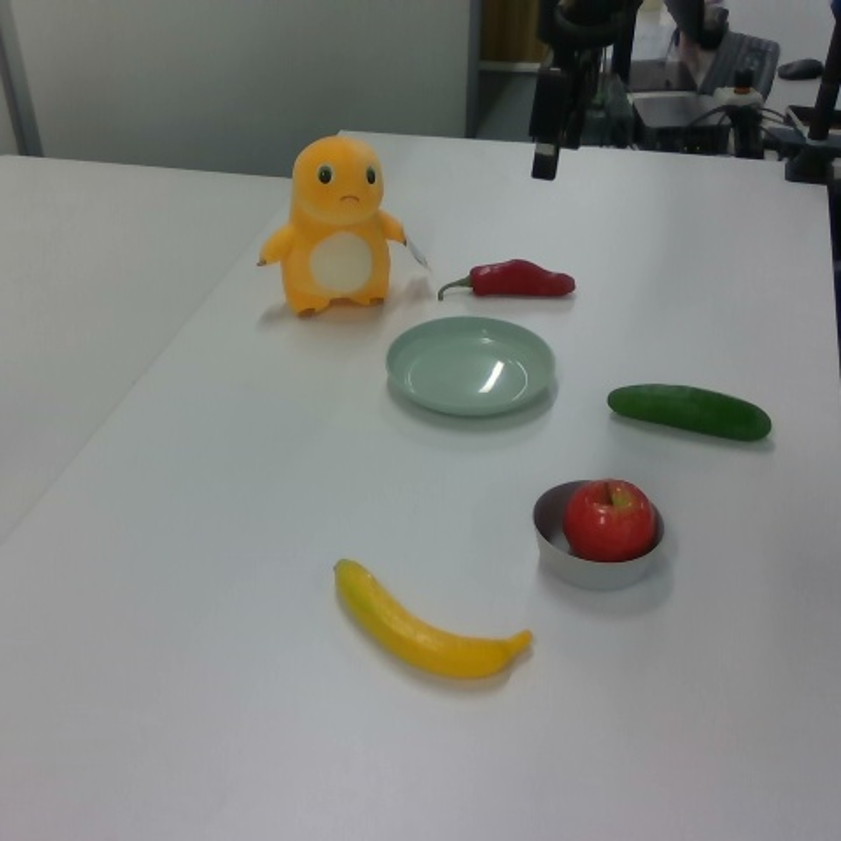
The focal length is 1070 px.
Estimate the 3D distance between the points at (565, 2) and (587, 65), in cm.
7.8
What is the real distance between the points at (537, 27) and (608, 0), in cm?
6.6
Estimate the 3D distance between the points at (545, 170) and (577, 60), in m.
0.098
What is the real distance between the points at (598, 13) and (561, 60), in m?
0.048
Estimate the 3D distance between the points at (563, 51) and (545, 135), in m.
0.073
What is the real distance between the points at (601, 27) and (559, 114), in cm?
8.1
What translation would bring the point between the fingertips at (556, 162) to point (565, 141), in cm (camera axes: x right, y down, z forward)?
1.6, -2.8, 3.0
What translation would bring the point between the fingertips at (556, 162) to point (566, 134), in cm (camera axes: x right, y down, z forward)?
1.7, -3.4, 2.5
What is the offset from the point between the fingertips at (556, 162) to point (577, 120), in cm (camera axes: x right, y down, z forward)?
2.4, -4.4, 1.4
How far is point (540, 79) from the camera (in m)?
0.930
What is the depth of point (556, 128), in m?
0.940
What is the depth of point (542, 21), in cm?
94.5
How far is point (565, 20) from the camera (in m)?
0.926
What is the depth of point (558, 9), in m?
0.925
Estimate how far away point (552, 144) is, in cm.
96.5
